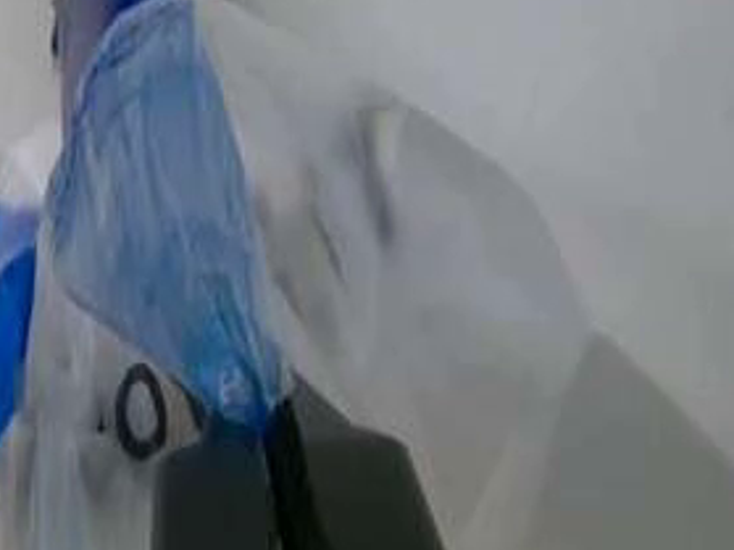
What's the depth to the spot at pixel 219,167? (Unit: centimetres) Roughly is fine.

13 centimetres

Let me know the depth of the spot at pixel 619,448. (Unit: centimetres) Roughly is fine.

36 centimetres

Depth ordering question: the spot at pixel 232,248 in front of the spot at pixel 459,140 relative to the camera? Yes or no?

Yes

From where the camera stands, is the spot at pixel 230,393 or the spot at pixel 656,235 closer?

The spot at pixel 230,393

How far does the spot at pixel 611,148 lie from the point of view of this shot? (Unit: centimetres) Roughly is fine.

36 centimetres

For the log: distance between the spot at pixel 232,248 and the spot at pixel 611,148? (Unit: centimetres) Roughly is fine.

25 centimetres

